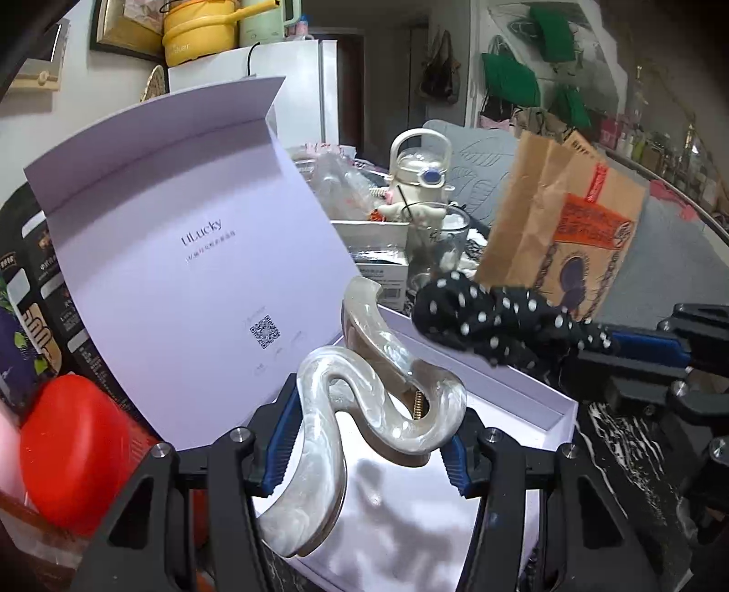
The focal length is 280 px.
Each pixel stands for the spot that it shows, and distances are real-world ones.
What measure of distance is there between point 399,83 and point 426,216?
9.853 feet

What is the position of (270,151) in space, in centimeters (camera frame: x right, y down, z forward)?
(-8.5, -14.4, 21.9)

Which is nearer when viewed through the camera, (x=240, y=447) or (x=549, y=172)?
(x=240, y=447)

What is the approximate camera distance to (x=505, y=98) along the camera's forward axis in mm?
1205

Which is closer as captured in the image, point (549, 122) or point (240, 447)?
point (240, 447)

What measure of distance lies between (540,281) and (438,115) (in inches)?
87.72

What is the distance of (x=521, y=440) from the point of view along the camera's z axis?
21.6 cm

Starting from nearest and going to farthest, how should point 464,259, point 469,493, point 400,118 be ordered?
point 469,493 < point 464,259 < point 400,118

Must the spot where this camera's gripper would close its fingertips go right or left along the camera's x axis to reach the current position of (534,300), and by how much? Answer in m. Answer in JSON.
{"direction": "right", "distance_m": 0.056}

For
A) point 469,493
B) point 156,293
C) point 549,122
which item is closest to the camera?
point 469,493

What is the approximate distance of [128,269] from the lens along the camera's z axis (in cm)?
13.8

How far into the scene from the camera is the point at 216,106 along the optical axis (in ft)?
0.523

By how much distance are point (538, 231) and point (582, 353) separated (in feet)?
0.525

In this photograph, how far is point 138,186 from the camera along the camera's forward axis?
0.469ft

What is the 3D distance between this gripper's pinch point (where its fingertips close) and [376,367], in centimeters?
2.1

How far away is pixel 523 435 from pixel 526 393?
46mm

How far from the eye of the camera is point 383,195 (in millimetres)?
408

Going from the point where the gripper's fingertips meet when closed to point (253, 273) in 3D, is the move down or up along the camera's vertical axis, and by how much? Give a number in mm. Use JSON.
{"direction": "up", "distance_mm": 61}

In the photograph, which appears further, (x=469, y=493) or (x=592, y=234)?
(x=592, y=234)

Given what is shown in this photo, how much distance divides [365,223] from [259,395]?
0.207 meters

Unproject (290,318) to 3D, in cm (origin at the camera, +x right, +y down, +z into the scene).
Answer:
(-5.6, 0.7, 21.4)

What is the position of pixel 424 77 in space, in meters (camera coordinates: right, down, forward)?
(0.455, -1.718, 1.519)

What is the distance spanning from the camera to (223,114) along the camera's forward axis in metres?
0.174

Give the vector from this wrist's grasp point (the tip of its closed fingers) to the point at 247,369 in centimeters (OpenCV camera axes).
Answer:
(-8.3, 0.9, 5.6)

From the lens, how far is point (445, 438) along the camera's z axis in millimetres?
81

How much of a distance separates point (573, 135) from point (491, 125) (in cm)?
168.3

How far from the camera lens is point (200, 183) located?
176mm
